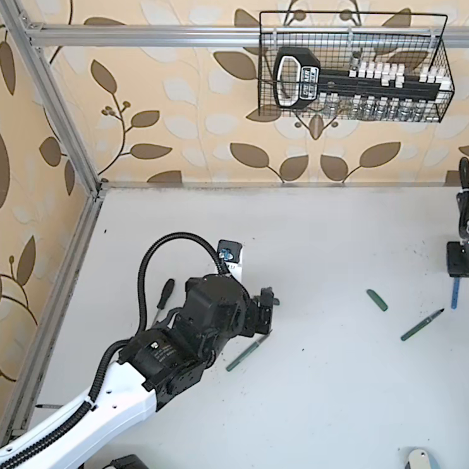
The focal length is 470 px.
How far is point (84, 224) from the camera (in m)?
1.215
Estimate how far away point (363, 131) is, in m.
1.127
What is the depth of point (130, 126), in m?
1.125
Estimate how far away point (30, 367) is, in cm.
96.5
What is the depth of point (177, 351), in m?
0.558
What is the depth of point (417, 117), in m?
0.900
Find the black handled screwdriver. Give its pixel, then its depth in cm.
(162, 301), 99.8 cm
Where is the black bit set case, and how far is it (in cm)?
(363, 90), 84.6 cm
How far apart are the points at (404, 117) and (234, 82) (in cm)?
38.0
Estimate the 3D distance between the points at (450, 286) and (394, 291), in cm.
13.2
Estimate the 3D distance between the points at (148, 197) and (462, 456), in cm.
92.7
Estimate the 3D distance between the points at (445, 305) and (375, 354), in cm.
19.0
